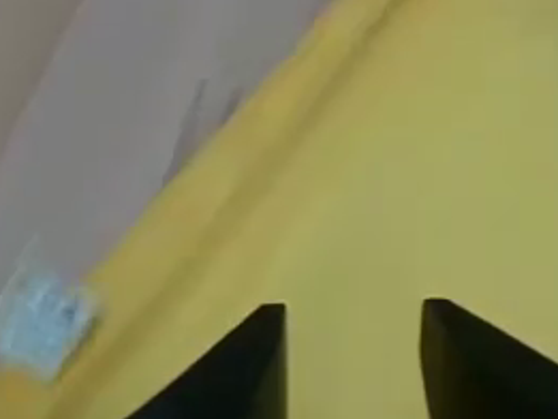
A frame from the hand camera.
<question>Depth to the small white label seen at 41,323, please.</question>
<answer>about 16.6 centimetres</answer>
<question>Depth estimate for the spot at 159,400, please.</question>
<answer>about 7.2 centimetres</answer>
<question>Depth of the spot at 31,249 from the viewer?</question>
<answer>about 17.5 centimetres</answer>
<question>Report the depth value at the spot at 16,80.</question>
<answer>about 20.1 centimetres</answer>
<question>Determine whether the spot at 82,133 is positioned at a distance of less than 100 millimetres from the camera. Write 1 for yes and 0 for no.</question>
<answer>0</answer>
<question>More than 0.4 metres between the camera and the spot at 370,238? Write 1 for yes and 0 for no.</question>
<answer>0</answer>
